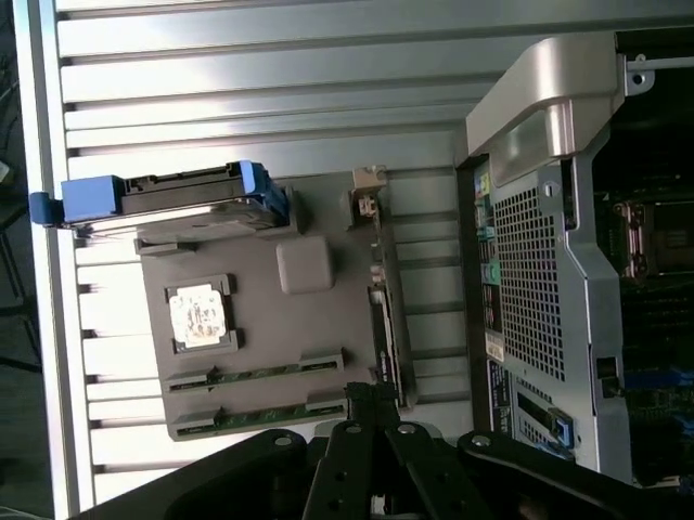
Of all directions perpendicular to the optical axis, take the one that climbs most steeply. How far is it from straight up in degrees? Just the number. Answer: 89
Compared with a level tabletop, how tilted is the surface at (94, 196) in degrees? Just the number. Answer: 2
